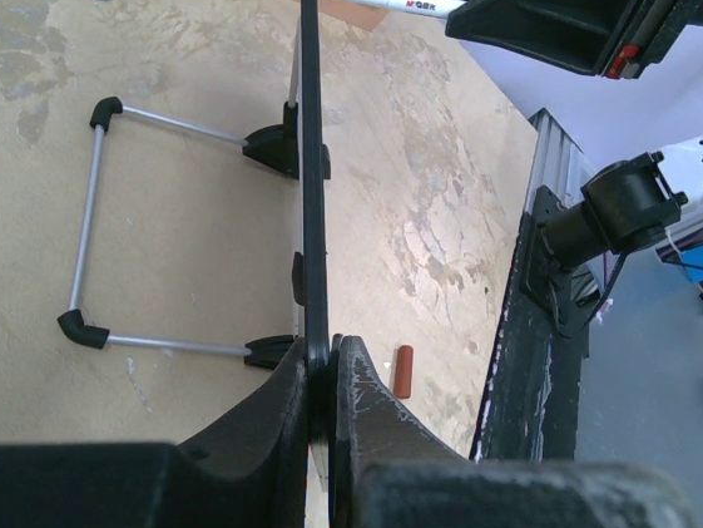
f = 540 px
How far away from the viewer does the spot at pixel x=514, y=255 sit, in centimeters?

Its depth is about 59 centimeters.

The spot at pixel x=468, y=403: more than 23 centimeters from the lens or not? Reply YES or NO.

YES

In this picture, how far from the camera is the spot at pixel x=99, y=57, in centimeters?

36 centimeters from the camera.

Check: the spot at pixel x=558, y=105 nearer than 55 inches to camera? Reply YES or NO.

YES

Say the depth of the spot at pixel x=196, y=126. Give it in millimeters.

The depth is 379 millimeters.

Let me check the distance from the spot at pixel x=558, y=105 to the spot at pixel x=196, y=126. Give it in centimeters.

Around 63 centimeters.

